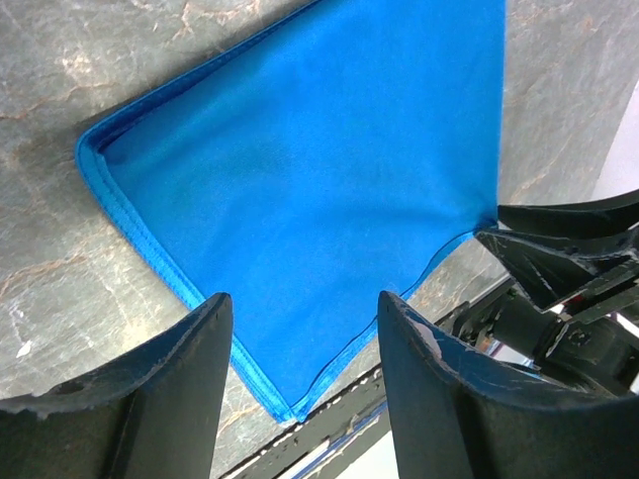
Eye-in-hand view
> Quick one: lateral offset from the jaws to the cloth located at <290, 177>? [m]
Left 0.006 metres
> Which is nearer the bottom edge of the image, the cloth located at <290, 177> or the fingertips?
The fingertips
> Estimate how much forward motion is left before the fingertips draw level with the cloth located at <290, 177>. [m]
Around 0.080 metres
